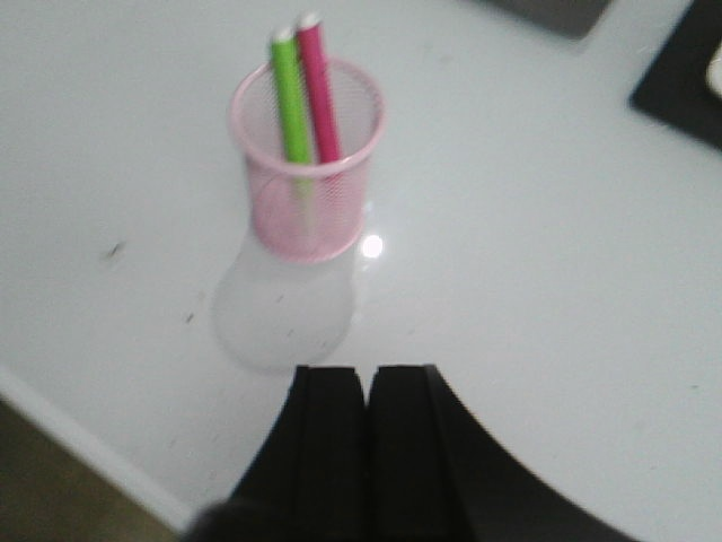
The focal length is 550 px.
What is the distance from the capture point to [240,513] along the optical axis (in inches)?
2.86

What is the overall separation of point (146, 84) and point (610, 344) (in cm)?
40.7

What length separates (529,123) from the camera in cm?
46.6

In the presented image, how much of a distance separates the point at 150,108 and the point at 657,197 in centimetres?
40.4

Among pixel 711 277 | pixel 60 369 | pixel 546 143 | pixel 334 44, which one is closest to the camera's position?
pixel 60 369

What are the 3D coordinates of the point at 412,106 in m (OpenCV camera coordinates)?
(0.046, -0.127, 0.469)

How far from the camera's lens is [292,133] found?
33.9 cm

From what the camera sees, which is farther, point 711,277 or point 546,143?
point 546,143

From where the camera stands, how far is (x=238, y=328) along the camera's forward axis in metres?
0.356

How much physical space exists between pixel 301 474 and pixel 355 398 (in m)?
0.022

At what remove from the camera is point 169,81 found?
46.6 cm

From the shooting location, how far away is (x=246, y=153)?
0.990ft

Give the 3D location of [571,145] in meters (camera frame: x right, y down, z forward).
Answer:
(0.174, -0.092, 0.455)

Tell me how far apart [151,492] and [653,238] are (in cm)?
37.4

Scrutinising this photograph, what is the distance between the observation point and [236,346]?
34.9cm

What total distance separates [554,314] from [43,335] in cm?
32.8

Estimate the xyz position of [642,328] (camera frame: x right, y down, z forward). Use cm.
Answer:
(19.0, 4.7, 37.3)

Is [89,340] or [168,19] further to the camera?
[168,19]

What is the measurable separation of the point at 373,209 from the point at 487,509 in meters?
0.345

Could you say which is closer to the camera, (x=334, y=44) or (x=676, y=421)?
(x=676, y=421)

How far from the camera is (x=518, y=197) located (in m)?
0.425

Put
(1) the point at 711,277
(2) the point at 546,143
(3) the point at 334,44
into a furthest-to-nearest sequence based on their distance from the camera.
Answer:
(3) the point at 334,44
(2) the point at 546,143
(1) the point at 711,277

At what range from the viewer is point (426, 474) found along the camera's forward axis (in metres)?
0.085
